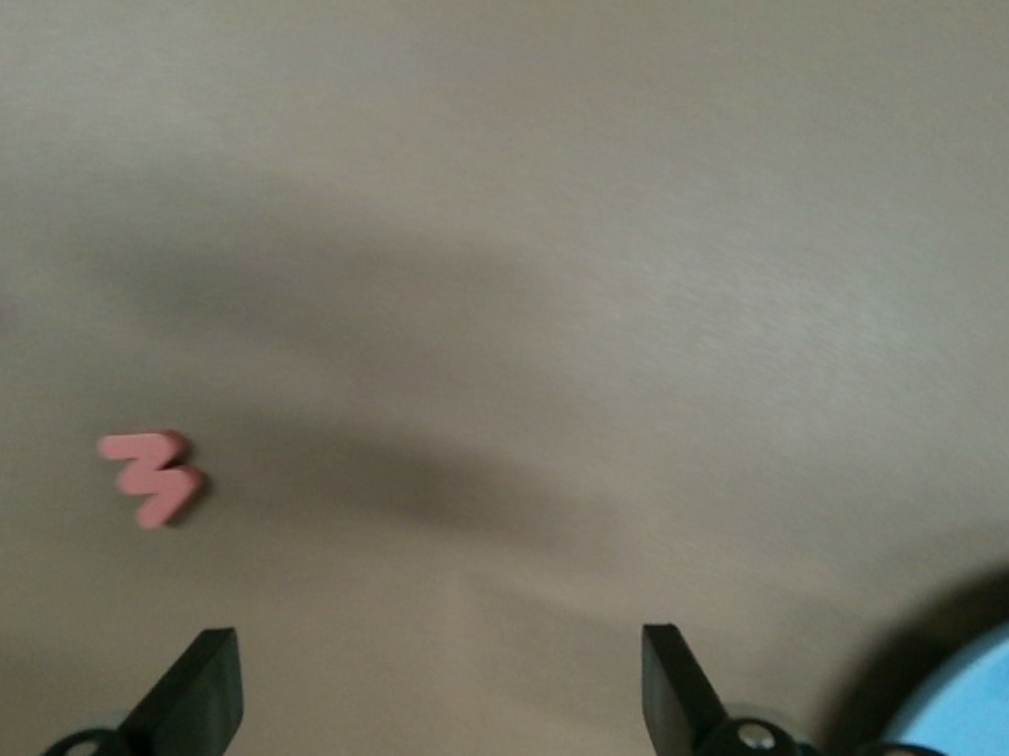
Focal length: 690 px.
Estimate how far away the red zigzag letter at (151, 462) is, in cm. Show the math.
Actual size ≈ 3.0 cm
Endpoints: (136, 434), (177, 512)
Size in pixels = √((177 − 136)² + (512 − 434)²) = 88 px
Depth = focal length × actual size / size in pixels = 690 × 3.0 / 88 = 23.5 cm
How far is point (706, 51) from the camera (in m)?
0.214
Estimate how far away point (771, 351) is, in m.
0.227
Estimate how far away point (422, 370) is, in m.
0.232
